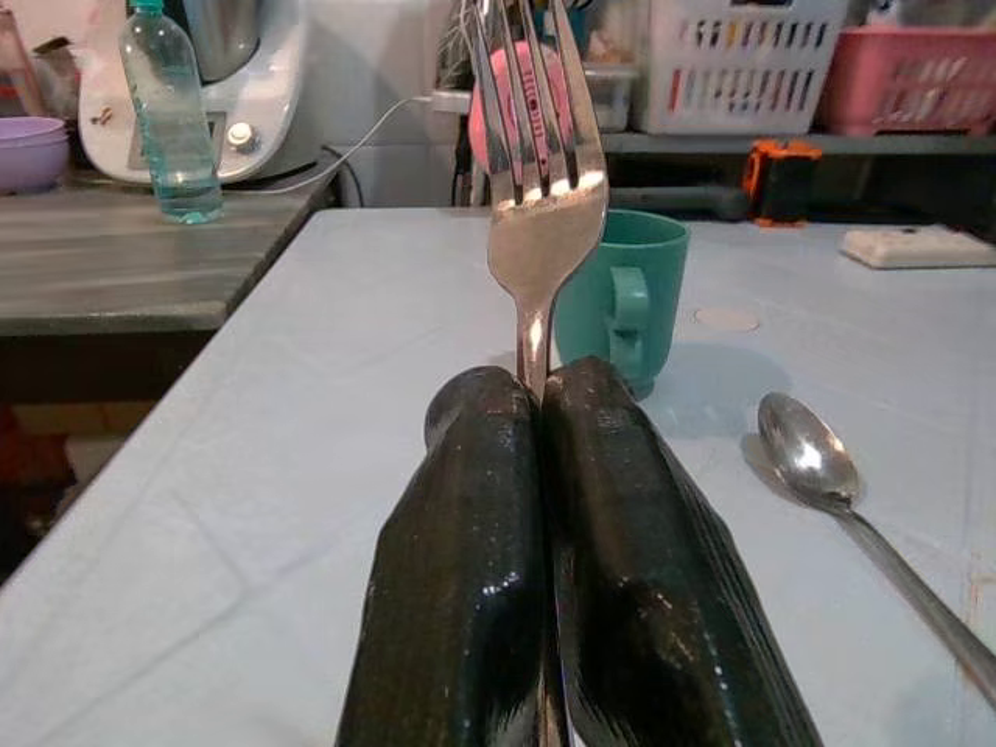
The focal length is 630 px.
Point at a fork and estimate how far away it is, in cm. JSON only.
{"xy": [548, 203], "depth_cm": 12.4}
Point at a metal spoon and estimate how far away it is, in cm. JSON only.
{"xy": [811, 459], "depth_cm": 28.3}
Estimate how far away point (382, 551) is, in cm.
6.4
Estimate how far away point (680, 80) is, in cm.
71.1
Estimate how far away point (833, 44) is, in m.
0.710
